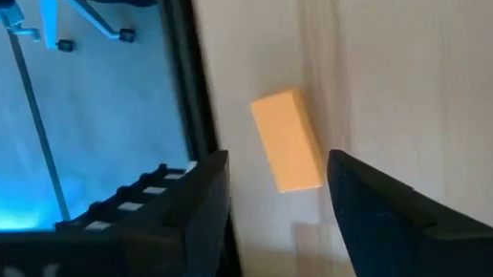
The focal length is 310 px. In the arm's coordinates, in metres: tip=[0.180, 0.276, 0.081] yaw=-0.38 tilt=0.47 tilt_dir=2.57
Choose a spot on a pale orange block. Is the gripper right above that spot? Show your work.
Pale orange block: pixel (278, 110)
Going straight down, the gripper lands at: (337, 105)
Offset right in the image ≈ -0.035 m
Offset up in the image ≈ -0.006 m
Image right, in the arm's axes = (cos(yaw), sin(yaw)) = (cos(-0.38), sin(-0.38)) = (0.929, -0.371)
Image up, in the arm's axes = (-sin(yaw), cos(yaw)) = (0.371, 0.929)
Move = offset right × image right + offset up × image up = -0.035 × (0.929, -0.371) + (-0.006) × (0.371, 0.929) = (-0.035, 0.007) m
New position = tip + move = (0.180, 0.276) + (-0.035, 0.007) = (0.145, 0.283) m
Distance to move = √((-0.035)² + 0.007²) = 0.036 m
Lined up (within 0.02 m)? 0.036 ≥ 0.02, so no
